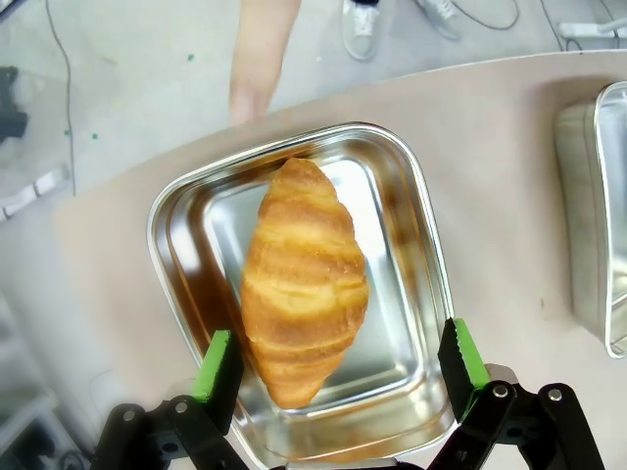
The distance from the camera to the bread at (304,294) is 164 mm.
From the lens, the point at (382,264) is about 208 mm away.
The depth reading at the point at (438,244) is 153 mm.
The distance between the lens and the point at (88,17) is 942 mm.
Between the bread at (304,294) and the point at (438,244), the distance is 66 mm.
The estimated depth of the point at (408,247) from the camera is 198 mm.
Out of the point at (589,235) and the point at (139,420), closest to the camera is the point at (139,420).
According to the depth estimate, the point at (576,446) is 61 mm from the camera.
